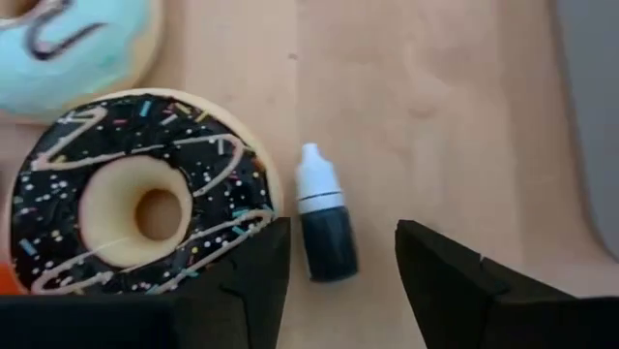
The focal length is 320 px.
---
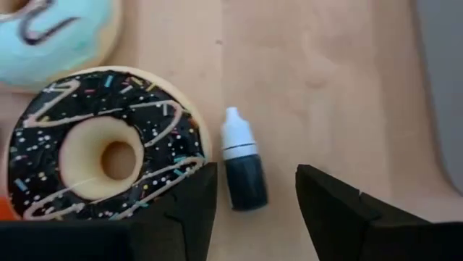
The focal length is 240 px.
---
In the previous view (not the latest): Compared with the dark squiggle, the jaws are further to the right in the image.
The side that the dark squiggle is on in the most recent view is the left.
